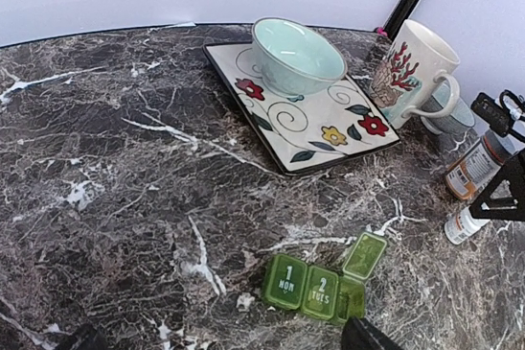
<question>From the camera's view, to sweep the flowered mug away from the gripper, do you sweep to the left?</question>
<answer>no</answer>
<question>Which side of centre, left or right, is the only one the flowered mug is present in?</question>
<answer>right</answer>
